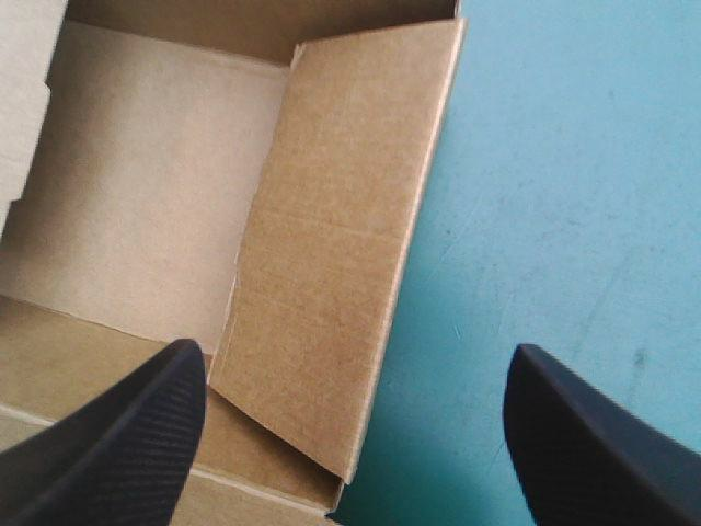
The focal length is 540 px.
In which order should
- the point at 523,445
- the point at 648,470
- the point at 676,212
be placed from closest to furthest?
the point at 648,470 → the point at 523,445 → the point at 676,212

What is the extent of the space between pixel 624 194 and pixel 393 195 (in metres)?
0.171

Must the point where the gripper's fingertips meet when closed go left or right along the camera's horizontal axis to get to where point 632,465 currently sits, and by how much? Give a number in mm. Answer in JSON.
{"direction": "right", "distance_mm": 37}

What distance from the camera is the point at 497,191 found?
1.000ft

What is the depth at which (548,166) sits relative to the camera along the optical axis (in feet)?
0.992

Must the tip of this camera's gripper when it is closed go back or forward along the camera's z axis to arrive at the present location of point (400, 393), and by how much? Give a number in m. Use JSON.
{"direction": "forward", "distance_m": 0.181}

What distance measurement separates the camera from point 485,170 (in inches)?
12.07

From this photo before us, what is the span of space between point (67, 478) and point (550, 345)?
0.270 meters

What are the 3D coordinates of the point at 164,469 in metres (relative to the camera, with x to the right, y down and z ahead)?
(-0.034, 0.042, 0.099)

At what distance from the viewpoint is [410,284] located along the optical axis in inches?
12.10

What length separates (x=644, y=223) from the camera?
0.294 meters

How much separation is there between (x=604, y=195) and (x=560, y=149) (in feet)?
0.112

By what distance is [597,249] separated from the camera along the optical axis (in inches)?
11.64

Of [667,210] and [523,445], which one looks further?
[667,210]

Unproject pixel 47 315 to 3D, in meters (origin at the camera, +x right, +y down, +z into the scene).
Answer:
(-0.179, 0.046, 0.325)

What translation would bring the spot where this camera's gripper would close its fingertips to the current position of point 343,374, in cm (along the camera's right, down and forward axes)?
(-0.3, 1.5, 6.6)

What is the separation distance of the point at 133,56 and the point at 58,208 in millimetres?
105

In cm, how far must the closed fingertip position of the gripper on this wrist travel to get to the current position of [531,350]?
3.9

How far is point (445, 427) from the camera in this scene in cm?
29.9

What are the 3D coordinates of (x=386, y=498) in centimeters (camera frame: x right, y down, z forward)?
(2.0, 14.3, 29.9)

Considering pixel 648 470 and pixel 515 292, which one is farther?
pixel 515 292

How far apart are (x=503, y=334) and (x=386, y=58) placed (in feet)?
0.545

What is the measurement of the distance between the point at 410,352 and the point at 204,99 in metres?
0.195

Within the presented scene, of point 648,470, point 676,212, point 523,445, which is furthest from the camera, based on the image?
point 676,212

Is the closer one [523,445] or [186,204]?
[523,445]

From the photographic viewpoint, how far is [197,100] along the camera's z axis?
33.1 cm

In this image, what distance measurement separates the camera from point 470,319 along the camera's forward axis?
0.301m
